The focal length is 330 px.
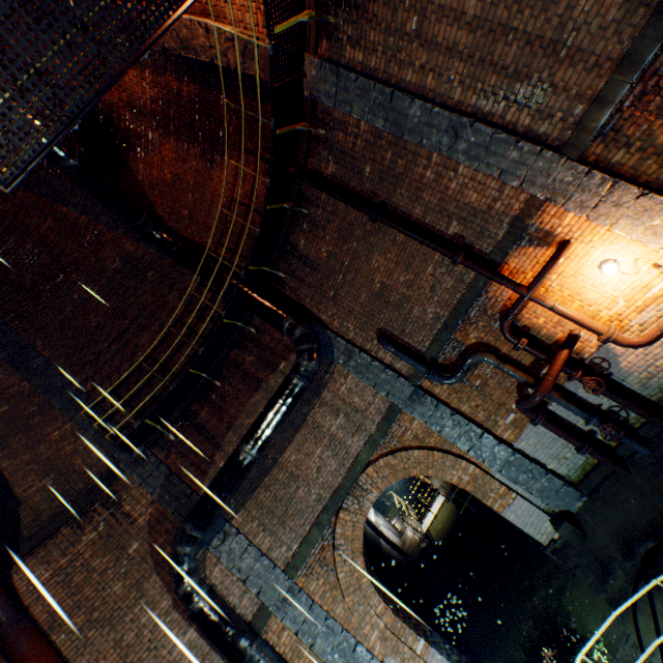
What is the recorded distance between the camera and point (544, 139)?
5207 millimetres

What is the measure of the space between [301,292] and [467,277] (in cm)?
430

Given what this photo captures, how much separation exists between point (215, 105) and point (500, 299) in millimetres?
8081

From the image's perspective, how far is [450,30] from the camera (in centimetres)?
494

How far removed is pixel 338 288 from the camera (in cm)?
880

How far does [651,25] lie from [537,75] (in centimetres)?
122

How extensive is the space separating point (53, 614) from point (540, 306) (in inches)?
455

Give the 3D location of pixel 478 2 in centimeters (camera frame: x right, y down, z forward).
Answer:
(200, -448, 452)

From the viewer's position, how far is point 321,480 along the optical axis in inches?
342

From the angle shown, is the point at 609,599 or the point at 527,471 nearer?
the point at 609,599

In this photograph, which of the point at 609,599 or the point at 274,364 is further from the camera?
the point at 274,364

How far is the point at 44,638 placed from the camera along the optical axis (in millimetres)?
5926

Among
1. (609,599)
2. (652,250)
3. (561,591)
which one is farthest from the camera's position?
(561,591)

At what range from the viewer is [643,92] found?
4.24 meters

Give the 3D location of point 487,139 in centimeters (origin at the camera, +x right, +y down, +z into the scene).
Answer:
(258, -318, 549)

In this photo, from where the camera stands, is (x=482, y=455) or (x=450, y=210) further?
(x=482, y=455)

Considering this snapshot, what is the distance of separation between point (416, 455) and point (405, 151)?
6.90 metres

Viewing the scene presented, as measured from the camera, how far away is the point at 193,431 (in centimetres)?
930

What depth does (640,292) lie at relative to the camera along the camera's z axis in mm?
5738

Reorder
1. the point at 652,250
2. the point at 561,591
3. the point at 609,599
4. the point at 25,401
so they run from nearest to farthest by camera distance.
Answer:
1. the point at 652,250
2. the point at 609,599
3. the point at 561,591
4. the point at 25,401

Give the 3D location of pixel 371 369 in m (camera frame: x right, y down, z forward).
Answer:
(1.03, 0.98, 8.56)

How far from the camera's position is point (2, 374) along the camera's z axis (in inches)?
342

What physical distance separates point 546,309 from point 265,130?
7.50 meters
